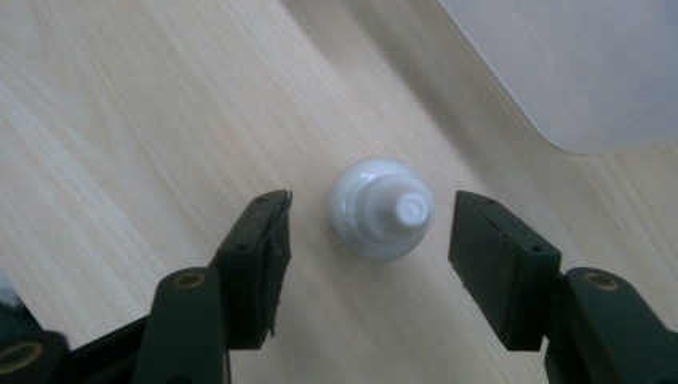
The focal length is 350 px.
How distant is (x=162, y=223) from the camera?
0.477ft

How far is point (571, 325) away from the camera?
0.06m

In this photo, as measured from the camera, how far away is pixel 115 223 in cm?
14.4

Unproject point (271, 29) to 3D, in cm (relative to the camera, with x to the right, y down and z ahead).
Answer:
(-2.9, -7.1, 15.2)

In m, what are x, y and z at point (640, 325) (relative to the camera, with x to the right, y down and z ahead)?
(0.048, 0.021, 0.055)

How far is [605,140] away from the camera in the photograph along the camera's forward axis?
0.522ft

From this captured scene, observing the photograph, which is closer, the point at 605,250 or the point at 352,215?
the point at 352,215

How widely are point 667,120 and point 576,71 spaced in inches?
1.94

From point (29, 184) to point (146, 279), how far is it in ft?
0.20

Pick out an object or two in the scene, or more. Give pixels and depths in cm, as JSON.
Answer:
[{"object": "small white bottle", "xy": [381, 210], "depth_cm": 11.9}, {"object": "box", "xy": [578, 66], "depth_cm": 15.9}]

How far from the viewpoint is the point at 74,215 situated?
0.14 m

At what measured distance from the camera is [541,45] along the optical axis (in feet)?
0.52

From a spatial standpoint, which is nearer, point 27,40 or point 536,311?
point 536,311

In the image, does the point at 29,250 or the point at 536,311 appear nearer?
the point at 536,311

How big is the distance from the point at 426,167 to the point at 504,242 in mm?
82

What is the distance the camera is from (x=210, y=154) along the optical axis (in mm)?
148

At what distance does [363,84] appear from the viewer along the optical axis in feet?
0.50

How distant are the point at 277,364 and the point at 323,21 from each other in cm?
14.9
